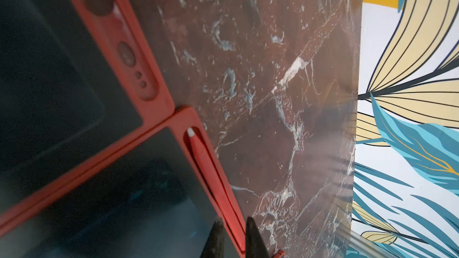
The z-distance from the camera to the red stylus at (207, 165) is 4 in.
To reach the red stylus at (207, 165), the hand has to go left.
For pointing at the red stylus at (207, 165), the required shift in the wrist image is up.
